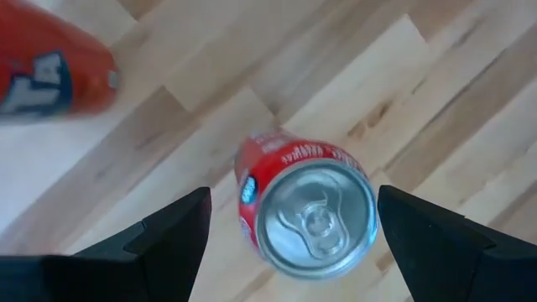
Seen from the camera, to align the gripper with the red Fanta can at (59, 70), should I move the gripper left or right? left
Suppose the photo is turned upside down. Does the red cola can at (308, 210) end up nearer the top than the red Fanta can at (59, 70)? yes
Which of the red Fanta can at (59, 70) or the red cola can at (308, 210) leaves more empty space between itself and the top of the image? the red cola can
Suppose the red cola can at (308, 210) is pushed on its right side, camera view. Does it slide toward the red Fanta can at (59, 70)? yes
